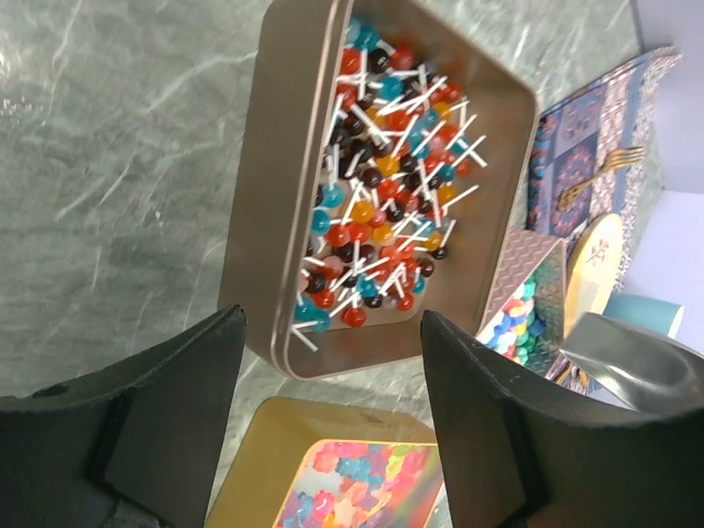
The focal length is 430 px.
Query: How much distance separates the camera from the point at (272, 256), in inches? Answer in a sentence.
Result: From the lens, the point at (272, 256) is about 7.5 inches away.
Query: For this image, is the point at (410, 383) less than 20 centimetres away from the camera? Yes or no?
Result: no
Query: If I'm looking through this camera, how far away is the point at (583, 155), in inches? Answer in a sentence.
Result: In camera coordinates, the point at (583, 155) has a depth of 20.2 inches.
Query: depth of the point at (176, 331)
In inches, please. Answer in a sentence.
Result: The point at (176, 331) is at a depth of 8.6 inches.
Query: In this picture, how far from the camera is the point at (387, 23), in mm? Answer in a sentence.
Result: The distance between the lens and the point at (387, 23) is 226 millimetres.
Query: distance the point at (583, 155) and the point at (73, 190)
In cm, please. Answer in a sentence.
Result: The 3D distance between the point at (583, 155) and the point at (73, 190) comes to 52.9 centimetres.
